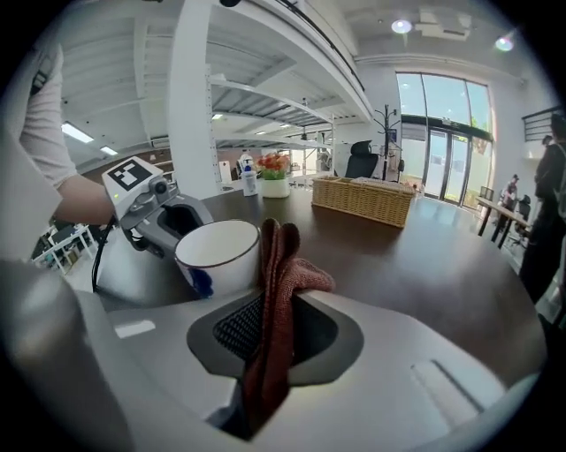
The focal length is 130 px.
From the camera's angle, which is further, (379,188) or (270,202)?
(270,202)

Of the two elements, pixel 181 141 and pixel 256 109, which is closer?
pixel 181 141

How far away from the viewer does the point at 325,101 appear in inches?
108.93

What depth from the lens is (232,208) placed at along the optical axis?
1.554 ft

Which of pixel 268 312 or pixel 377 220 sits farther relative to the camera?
pixel 377 220

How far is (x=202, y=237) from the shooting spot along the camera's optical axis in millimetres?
116

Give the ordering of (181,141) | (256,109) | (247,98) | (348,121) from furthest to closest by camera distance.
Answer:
(348,121) > (256,109) > (247,98) > (181,141)

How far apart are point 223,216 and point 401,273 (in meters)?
0.470

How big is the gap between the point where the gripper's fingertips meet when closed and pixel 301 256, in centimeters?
13.1

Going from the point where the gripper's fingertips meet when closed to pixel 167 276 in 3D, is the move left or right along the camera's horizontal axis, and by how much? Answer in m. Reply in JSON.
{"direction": "left", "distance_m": 0.195}

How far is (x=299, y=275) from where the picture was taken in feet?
0.314

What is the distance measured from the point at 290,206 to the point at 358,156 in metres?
1.295

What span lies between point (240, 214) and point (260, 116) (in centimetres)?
178.3

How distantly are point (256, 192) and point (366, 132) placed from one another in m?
5.117

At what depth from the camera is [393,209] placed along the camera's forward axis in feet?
0.961

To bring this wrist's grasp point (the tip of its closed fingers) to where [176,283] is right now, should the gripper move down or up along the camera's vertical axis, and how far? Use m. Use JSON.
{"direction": "down", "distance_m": 0.050}

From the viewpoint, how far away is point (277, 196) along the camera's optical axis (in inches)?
21.98

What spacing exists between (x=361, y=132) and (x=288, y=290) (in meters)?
5.519

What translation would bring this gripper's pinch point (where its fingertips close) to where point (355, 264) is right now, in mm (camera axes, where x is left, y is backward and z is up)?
(-128, -96, -22)

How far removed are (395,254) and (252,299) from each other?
0.903ft

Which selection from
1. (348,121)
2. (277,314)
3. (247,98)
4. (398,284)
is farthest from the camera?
(348,121)

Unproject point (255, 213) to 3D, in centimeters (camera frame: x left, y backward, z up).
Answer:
(9.1, -42.2, 2.3)

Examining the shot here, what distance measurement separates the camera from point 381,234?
0.276 metres

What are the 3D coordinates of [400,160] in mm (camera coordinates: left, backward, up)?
(-3734, -3213, 1920)

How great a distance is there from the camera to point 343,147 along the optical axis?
13.902 feet

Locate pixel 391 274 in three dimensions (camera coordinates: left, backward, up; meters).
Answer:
(-0.174, -0.170, -0.089)

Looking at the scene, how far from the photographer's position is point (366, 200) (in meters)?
0.338
